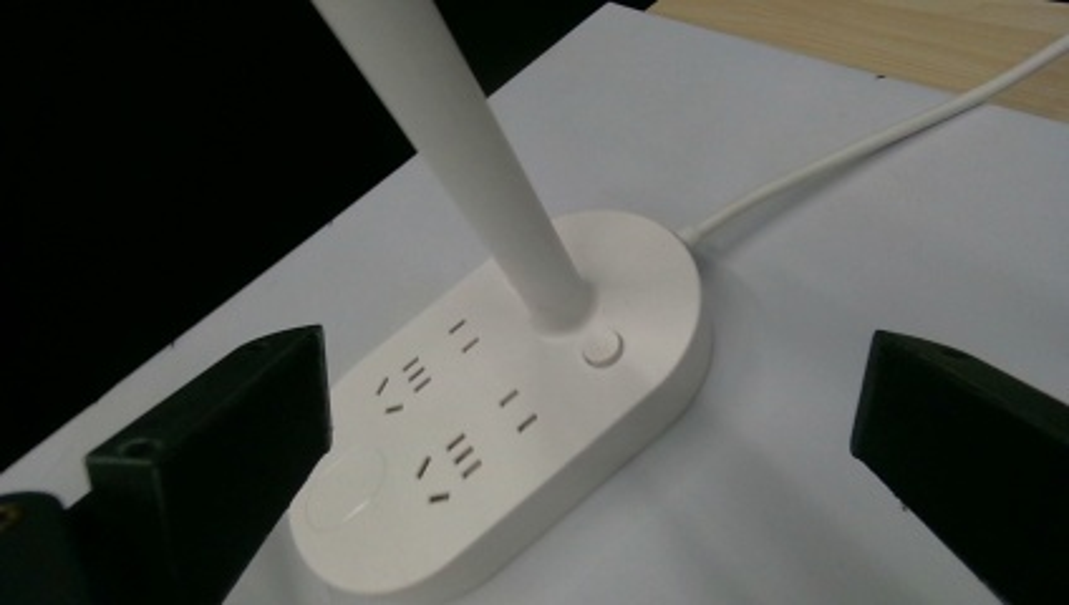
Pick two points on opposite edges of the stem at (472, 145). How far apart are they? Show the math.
Real size ≈ 2.1 cm
Endpoints: (435, 171), (501, 126)
Size in pixels = √((501 − 435)² + (171 − 126)²) = 80 px
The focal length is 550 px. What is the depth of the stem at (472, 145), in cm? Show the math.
Depth = focal length × real size ÷ size in pixels = 550 × 2.1 ÷ 80 = 14.4 cm
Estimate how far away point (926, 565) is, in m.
0.149
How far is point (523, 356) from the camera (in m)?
0.204
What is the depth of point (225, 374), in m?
0.076
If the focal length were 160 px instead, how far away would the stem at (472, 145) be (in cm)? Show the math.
Depth = focal length × real size ÷ size in pixels = 160 × 2.1 ÷ 80 = 4.2 cm
